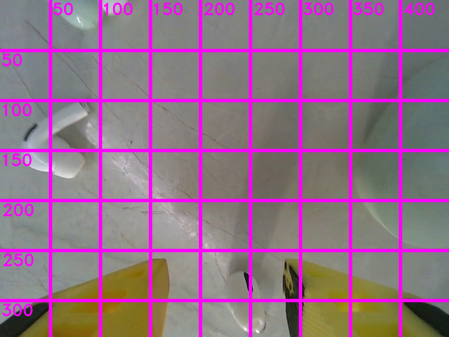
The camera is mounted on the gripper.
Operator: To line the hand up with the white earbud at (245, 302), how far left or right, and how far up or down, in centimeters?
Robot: Right: 0.9 centimeters / down: 3.0 centimeters
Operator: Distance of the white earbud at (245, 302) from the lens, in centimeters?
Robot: Around 11.7 centimeters
